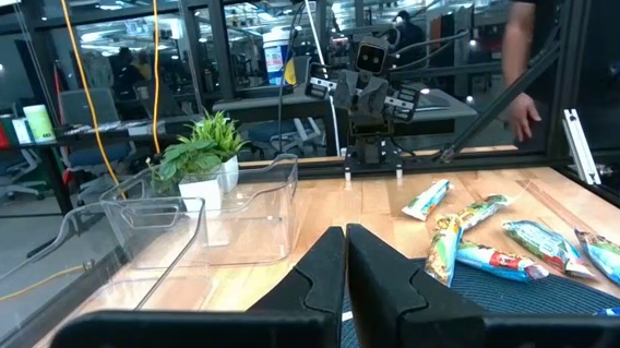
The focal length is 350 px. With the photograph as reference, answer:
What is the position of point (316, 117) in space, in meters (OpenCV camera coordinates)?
(0.019, -0.177, 1.115)

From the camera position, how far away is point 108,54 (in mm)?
3312

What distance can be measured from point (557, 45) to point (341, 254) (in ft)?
2.506

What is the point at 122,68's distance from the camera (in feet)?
10.977

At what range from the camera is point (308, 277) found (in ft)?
0.233

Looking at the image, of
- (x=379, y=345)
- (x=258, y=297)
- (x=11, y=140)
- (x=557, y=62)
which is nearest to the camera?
(x=379, y=345)

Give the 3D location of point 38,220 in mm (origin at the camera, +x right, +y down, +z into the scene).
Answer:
(-2463, 428, 3187)

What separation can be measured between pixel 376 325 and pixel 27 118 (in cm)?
273.6

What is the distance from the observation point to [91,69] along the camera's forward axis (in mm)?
3312

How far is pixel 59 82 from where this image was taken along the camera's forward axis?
10.329ft

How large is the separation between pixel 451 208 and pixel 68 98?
3.465 m

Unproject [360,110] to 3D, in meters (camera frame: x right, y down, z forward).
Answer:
(0.081, -0.100, 0.566)

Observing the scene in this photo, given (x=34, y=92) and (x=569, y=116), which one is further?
(x=34, y=92)

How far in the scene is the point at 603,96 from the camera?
696 mm

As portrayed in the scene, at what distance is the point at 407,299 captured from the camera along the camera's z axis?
62mm

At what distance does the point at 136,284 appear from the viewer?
453 mm

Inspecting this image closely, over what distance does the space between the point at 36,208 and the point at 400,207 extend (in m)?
4.111

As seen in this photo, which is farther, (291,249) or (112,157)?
(112,157)

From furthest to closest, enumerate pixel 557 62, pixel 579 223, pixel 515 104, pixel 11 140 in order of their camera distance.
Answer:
pixel 11 140 → pixel 515 104 → pixel 557 62 → pixel 579 223

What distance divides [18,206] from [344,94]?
4388mm

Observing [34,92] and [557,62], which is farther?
[34,92]

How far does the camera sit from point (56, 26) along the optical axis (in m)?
3.078

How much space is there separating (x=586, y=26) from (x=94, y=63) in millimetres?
3750
